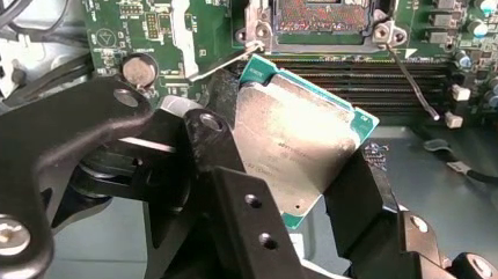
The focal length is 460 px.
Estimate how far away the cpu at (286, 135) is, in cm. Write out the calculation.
Physical size: about 4.0 cm
Opposite edges: (237, 97), (335, 174)
Size in the image = sqrt((335 - 237)^2 + (174 - 97)^2) = 125 px
Depth = focal length * physical size / size in the image = 460 * 4.0 / 125 = 14.7 cm
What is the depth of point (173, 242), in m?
0.102
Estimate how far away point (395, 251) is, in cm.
10.8
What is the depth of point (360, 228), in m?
0.128
